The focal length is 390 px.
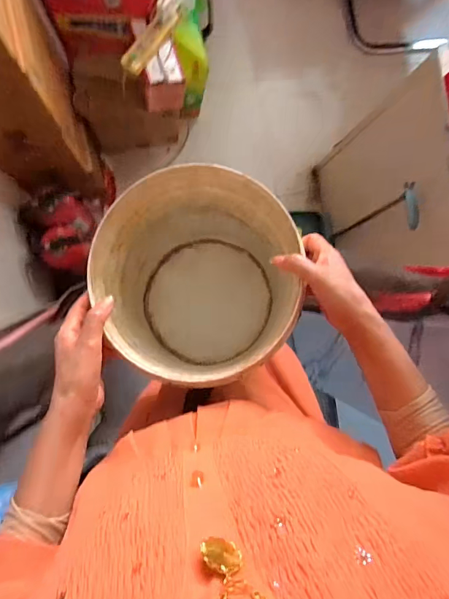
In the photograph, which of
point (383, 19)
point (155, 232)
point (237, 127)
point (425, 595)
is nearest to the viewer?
point (425, 595)

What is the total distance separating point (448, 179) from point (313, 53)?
0.95 m

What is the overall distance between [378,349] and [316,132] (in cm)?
145.5

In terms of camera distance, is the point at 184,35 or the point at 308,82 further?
the point at 308,82

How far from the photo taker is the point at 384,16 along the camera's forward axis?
4.950 ft

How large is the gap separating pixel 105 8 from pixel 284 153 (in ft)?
3.13

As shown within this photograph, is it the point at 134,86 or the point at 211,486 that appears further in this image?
the point at 134,86

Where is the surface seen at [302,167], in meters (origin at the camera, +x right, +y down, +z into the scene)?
(0.340, -0.577, 1.713)

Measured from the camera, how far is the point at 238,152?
1882mm

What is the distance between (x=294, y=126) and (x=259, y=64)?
0.30 meters

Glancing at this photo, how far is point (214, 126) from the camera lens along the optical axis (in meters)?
1.89

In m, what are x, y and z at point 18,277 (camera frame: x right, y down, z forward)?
(-0.589, -0.064, 1.117)

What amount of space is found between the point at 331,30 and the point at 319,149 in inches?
16.26

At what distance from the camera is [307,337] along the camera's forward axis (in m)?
1.27

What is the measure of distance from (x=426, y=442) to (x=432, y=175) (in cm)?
79.8

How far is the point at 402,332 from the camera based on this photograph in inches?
26.84

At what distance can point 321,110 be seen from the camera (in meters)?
1.57

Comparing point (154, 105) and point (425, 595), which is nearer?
point (425, 595)

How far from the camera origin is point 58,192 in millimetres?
1137

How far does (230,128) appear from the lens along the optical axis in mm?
1868

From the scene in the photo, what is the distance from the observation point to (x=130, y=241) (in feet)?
1.74

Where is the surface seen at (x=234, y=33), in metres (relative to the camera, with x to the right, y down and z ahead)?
(0.043, -1.137, 1.670)

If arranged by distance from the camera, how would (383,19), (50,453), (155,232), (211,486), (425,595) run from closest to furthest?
(425,595)
(211,486)
(50,453)
(155,232)
(383,19)
